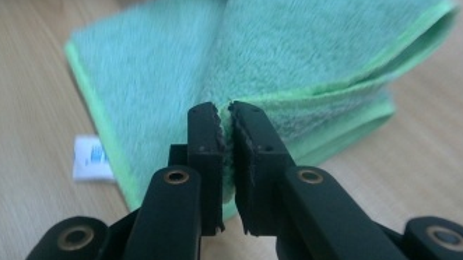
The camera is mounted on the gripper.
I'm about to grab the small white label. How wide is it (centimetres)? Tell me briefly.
Around 1.6 cm across.
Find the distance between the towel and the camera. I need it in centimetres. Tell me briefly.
13.8 cm, roughly.
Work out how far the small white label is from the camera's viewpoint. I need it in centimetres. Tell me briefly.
Close to 14.8 cm.
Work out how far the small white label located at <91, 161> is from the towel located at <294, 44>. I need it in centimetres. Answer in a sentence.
I'd say 11.1 cm.
